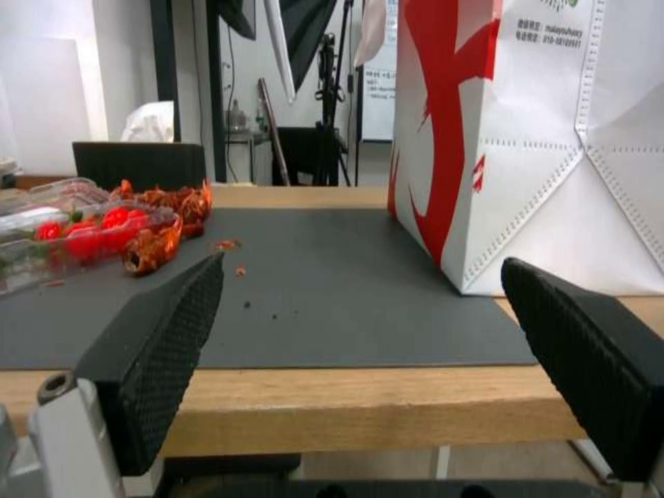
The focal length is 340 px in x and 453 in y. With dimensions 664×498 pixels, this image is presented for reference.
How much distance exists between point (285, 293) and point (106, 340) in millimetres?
212

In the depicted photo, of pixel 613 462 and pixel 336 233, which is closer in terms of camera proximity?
pixel 613 462

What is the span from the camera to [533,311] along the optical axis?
10.3 cm

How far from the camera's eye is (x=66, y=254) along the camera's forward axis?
304mm

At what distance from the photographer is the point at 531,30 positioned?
245 millimetres

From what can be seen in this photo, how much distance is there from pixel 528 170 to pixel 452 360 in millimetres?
142

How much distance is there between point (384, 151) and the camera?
287.2 cm

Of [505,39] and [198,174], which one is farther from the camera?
[198,174]

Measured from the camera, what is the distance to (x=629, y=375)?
0.232ft

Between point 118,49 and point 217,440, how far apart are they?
88.4cm

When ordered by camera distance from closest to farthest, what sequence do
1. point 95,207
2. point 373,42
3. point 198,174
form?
point 373,42
point 95,207
point 198,174

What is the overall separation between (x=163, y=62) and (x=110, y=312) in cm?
78.1

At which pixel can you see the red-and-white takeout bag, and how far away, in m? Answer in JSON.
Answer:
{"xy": [526, 137], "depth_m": 0.261}

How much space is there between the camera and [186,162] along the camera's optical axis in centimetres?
70.7

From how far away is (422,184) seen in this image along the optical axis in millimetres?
354

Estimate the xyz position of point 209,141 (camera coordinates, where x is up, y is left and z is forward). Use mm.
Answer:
(326, 477, 1304)

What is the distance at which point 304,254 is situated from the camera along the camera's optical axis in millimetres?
374

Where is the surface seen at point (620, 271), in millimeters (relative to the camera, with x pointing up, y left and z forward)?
(-12, -249, 286)
